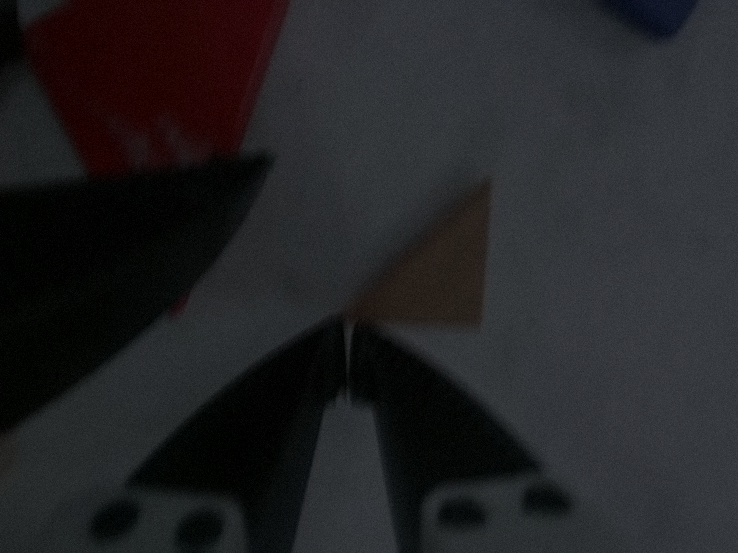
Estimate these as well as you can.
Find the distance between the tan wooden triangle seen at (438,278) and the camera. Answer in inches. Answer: 5.3 in.
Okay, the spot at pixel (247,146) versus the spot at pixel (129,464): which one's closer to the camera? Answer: The closer one is the spot at pixel (247,146).
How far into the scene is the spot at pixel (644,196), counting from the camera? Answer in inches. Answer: The depth is 5.4 in.
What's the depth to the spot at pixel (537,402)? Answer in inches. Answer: I'd say 6.2 in.
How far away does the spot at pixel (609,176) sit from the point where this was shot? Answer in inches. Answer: The depth is 5.3 in.
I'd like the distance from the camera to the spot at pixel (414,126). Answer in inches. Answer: It's 5.2 in away.
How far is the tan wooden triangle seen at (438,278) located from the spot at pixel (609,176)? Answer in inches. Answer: Best guess: 2.0 in.
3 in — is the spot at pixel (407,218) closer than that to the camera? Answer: nope
